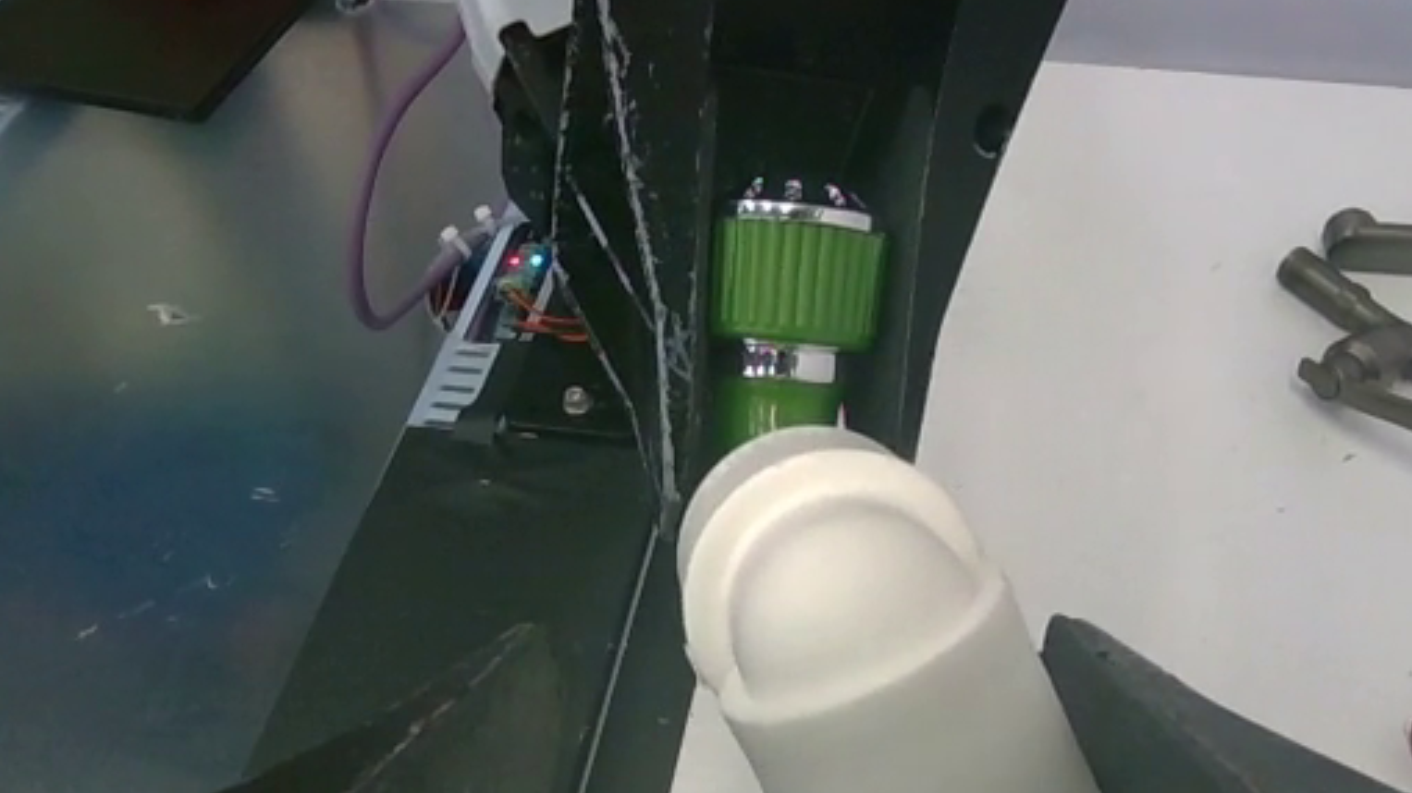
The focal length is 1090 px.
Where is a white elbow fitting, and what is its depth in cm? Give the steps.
Location: (853, 633)
Edge pixels: (749, 758), (1018, 614)
Size in the image = √((1018 - 749)² + (758 - 614)²) = 305 px
Real size ≈ 3.2 cm
Distance = focal length · real size / size in the image = 1090 · 3.2 / 305 = 11.4 cm
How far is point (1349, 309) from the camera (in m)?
0.518
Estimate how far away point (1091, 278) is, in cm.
55.8
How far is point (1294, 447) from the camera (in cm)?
49.2
